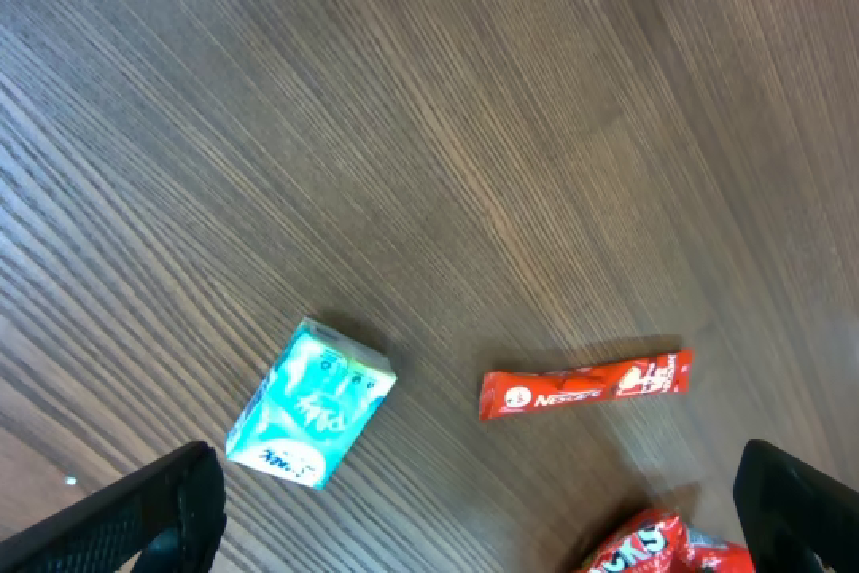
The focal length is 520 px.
How long is the packet at 317,398 from one end to the other?
7.5 cm.

Set the gripper width for the packet at 317,398: how wide is it?
5.1 cm.

the depth at the packet at 317,398?
24.4 cm.

